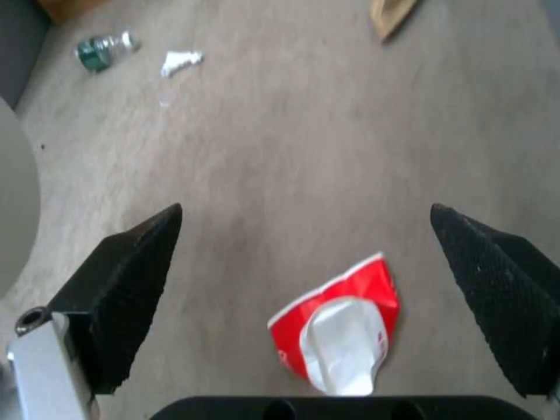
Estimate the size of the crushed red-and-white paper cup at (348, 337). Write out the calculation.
Actual size: about 13.3 cm
Edge pixels: (292, 370), (399, 308)
Size in the image = sqrt((399 - 292)^2 + (370 - 308)^2) = 124 px
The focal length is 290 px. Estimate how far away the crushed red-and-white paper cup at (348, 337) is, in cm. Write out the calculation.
Distance = focal length * actual size / size in the image = 290 * 13.3 / 124 = 31.1 cm
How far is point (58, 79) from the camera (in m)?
0.889
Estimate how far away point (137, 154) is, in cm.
61.4
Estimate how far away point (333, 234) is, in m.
0.386
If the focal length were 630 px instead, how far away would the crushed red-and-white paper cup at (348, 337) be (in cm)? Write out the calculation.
Distance = focal length * actual size / size in the image = 630 * 13.3 / 124 = 67.6 cm
